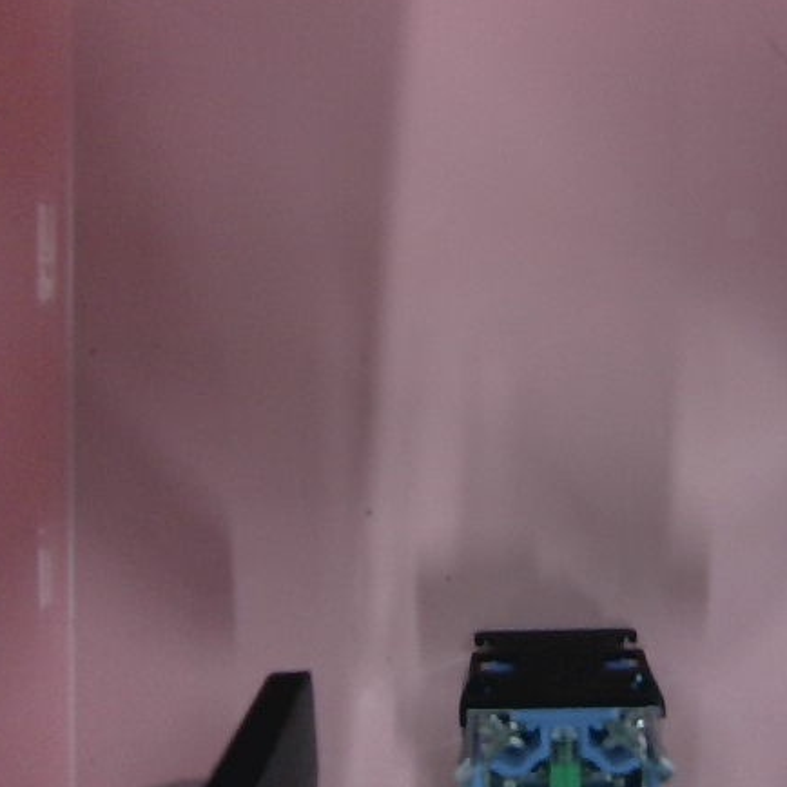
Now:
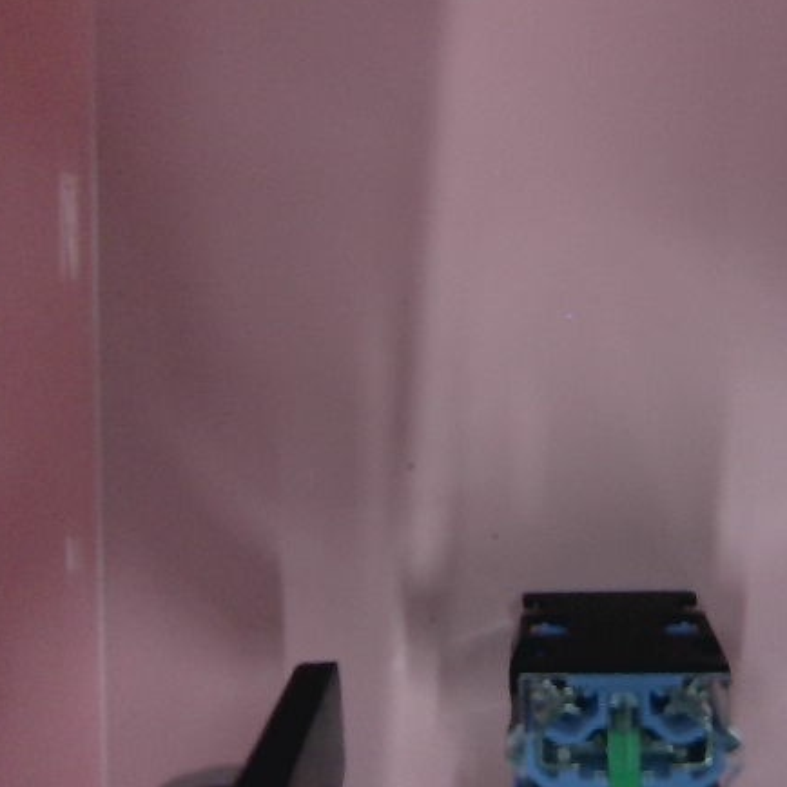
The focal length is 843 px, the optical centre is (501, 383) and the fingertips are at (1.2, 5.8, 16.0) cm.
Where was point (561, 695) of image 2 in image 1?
[506, 729]
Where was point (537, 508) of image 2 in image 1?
[488, 549]
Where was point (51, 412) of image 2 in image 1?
[25, 428]
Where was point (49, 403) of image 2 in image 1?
[23, 420]
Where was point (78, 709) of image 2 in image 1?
[47, 714]
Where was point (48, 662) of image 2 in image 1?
[18, 666]
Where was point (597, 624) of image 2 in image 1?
[542, 661]
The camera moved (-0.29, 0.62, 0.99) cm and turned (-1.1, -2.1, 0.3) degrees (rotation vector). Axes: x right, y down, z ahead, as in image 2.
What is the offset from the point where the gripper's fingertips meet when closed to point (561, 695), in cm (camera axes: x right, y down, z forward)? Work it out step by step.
Same point in image 1: (506, 729)
Lens distortion: small
With the camera's turn undone = (506, 729) rotated by (1.1, 2.1, -0.3) degrees = (539, 710)
Shift in x = 539 - 561 = -22 px
Pixels from centre = 539 - 501 = 38 px
Depth = (focal length * move right - pixels from centre * move ahead) / shift = (843 * (-0.29) - 38 * 0.99) / (-22) = (-244.47 - 37.62) / (-22) = -282.09 / (-22) = 12.8 cm
Right of the camera = (x - centre x) * depth / focal length = (561 - 501) * 12.8 / 843 = 0.9 cm
Down from the camera = (y - centre y) * depth / focal length = (695 - 383) * 12.8 / 843 = 4.7 cm
Offset = (right, down, depth) - fingertips = (0.9, 4.7, 12.8) - (1.2, 5.8, 16.0) = (-0.3, -1.1, -3.2) cm
Between the fingers? maybe
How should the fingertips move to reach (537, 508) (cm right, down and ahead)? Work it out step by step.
Same point in image 1: (488, 549)
Lens distortion: small
With the camera's turn undone = (488, 549) rotated by (1.1, 2.1, -0.3) degrees = (520, 532)
Shift in y = 532 - 508 = 24 px
Pixels from centre = 532 - 383 = 149 px
Depth = (focal length * move down - pixels from centre * move ahead) / shift = (843 * 0.62 - 149 * 0.99) / 24 = (522.66 - 147.51) / 24 = 375.15 / 24 = 15.6 cm
Right of the camera = (x - centre x) * depth / focal length = (537 - 501) * 15.6 / 843 = 0.7 cm
Down from the camera = (y - centre y) * depth / focal length = (508 - 383) * 15.6 / 843 = 2.3 cm
Offset = (right, down, depth) - fingertips = (0.7, 2.3, 15.6) - (1.2, 5.8, 16.0) = (-0.5, -3.5, -0.4) cm
Between the fingers? no
